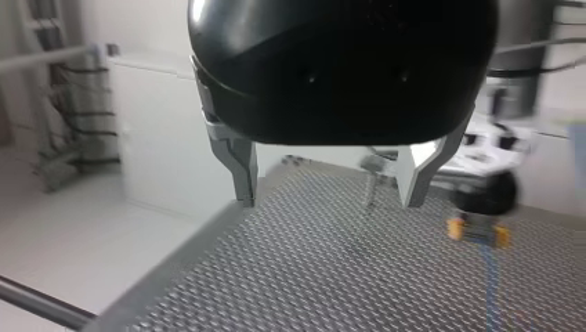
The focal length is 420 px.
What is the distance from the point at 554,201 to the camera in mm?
1292

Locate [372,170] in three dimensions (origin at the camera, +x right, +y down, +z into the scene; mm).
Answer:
(141, -16, 792)

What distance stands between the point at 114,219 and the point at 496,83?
191.2cm

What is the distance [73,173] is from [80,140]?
7.22 inches

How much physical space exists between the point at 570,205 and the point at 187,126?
1.41 metres

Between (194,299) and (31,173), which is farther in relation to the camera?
(31,173)

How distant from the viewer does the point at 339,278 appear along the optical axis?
65.3 centimetres

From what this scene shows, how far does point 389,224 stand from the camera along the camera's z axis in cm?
79.9

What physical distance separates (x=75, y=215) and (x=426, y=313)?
1854mm

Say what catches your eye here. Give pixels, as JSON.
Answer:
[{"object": "cable", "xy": [489, 296]}]

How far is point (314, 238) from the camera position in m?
0.74

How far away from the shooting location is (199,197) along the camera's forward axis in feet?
6.23

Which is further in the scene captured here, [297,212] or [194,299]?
[297,212]

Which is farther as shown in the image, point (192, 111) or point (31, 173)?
point (31, 173)

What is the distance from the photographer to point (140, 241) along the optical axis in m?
1.84

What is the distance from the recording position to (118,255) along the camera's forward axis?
68.81 inches

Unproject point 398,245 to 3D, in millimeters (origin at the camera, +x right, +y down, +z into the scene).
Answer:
(178, 117, 742)

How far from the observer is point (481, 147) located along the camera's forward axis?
397 millimetres
